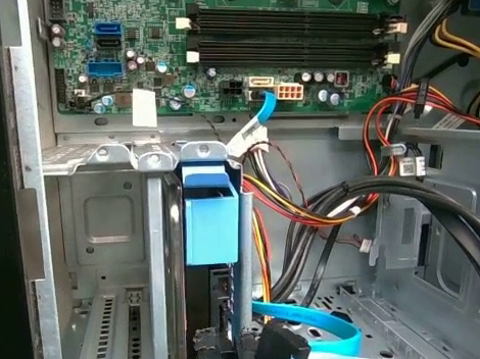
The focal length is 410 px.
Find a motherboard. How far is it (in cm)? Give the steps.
Position in the image: (208, 30)
Opposite edges: (49, 34), (395, 34)
Span in pixels = 395 - 49 = 346 px
Real span ~ 24.0 cm
Depth = focal length * real span / span in pixels = 410 * 24.0 / 346 = 28.4 cm
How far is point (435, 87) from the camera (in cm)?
32.5
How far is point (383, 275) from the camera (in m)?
0.334
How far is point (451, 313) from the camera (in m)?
0.260
